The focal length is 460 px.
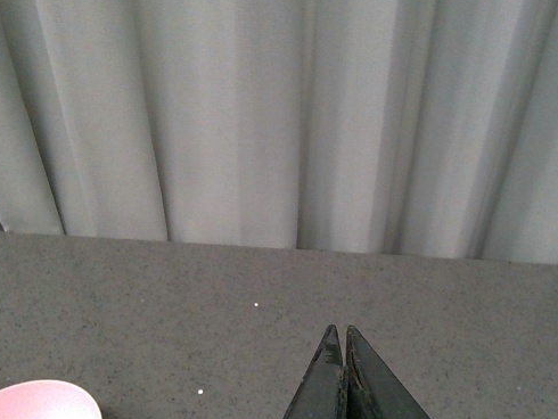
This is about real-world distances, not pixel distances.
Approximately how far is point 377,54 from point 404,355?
0.313 metres

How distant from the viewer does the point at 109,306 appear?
514 mm

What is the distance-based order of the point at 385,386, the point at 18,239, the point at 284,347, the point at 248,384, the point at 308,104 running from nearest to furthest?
the point at 385,386
the point at 248,384
the point at 284,347
the point at 308,104
the point at 18,239

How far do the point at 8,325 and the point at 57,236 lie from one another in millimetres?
177

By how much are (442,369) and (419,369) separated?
0.075 feet

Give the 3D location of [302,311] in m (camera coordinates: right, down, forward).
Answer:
(0.027, 0.116, 0.508)

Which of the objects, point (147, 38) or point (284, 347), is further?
point (147, 38)

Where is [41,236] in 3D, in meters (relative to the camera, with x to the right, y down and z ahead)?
(-0.333, 0.038, 0.643)

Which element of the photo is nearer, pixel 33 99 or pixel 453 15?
pixel 453 15

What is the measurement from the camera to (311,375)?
0.080 metres

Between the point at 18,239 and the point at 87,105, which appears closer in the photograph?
the point at 87,105

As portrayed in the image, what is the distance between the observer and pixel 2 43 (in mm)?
506

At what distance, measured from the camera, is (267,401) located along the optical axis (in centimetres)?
40.1

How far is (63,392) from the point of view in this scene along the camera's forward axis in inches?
14.29

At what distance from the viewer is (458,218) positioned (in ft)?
1.917

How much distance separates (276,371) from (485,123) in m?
0.356

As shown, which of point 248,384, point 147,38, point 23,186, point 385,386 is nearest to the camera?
point 385,386

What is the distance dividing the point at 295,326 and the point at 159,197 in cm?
25.0

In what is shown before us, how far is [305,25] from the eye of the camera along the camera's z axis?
49.6 centimetres

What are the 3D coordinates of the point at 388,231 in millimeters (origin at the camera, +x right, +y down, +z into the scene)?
(154, 32, 630)

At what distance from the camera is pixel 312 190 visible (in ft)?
1.979

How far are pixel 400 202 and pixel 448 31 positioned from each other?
0.720 feet

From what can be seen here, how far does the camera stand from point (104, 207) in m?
0.597
